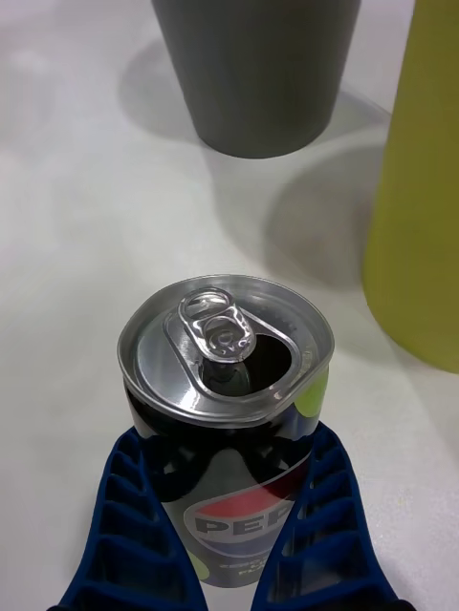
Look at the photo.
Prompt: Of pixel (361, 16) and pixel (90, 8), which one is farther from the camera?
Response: That's pixel (90, 8).

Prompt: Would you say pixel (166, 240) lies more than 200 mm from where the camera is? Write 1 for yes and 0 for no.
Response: 1

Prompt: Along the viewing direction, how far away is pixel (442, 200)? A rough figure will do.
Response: Somewhere near 161 mm.

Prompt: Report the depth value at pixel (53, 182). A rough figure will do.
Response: 398 mm.

